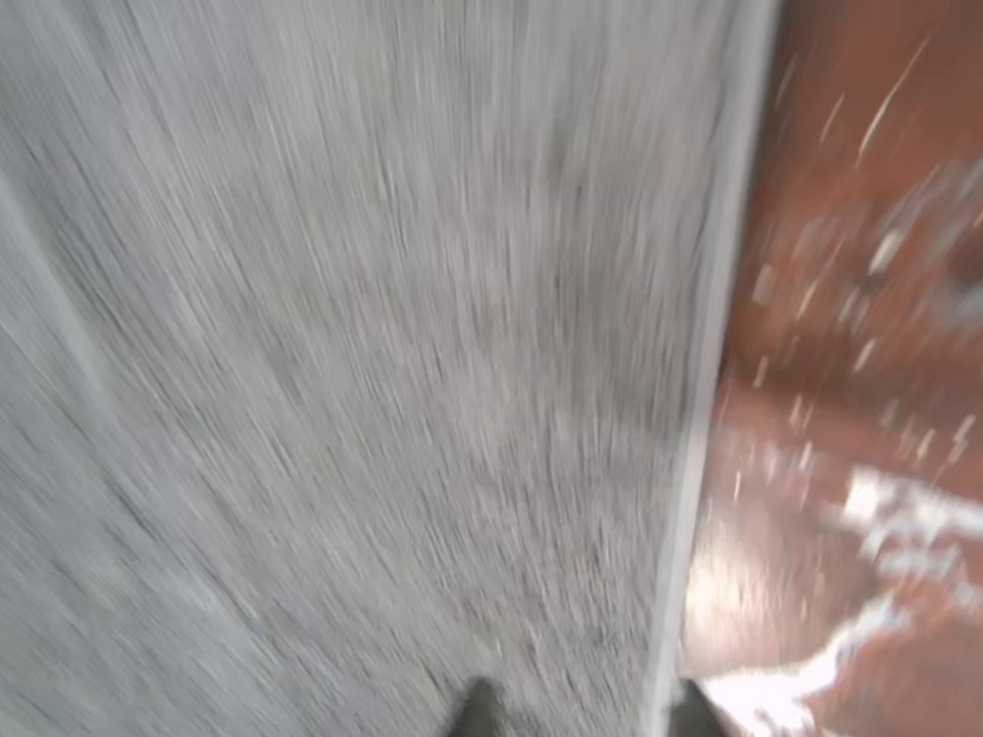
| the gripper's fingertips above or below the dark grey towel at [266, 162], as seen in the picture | below |
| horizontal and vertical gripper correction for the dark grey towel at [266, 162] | left 9.7 centimeters / up 6.1 centimeters |
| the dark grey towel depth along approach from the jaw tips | 13.2 centimeters |
